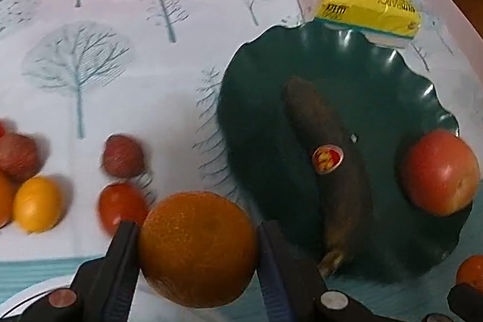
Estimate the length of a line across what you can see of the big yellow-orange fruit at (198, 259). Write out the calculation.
True size ≈ 3.6 cm
Edges: (198, 191), (198, 307)
Apparent size = 307 - 191 = 116 px
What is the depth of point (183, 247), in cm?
9.9
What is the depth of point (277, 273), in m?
0.086
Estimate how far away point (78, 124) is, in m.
0.265
